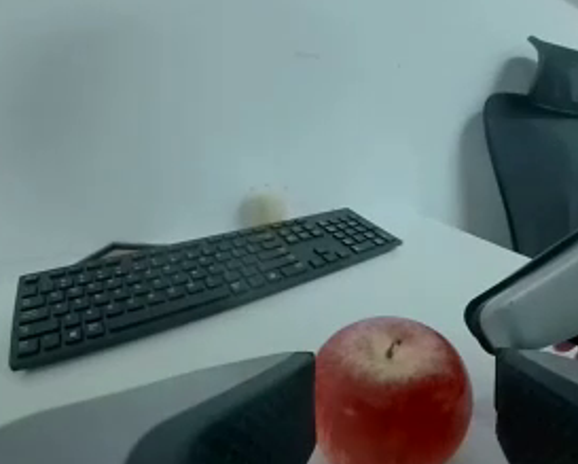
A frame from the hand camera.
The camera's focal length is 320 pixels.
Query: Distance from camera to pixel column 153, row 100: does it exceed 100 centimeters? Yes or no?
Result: no
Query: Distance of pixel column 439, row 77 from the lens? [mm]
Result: approx. 536 millimeters
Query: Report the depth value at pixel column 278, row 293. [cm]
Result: approx. 35.1 centimeters
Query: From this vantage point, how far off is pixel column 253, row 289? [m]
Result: approx. 0.341 meters
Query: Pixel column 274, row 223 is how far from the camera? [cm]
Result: approx. 46.4 centimeters
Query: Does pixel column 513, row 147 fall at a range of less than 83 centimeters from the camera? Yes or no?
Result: yes
